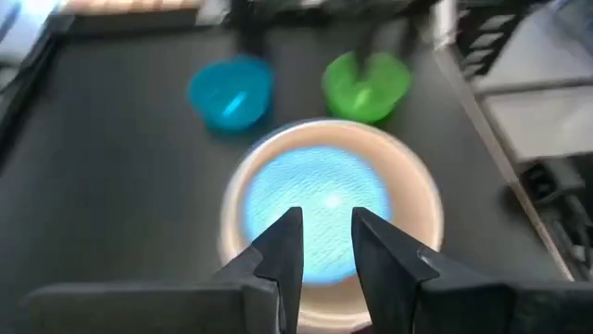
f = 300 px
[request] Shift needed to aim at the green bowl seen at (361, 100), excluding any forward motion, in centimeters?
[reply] Right 7.5 centimeters / up 0.3 centimeters
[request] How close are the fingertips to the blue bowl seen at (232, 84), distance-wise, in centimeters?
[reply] Roughly 39.4 centimeters
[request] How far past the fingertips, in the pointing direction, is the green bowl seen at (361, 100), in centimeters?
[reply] Roughly 32.7 centimeters
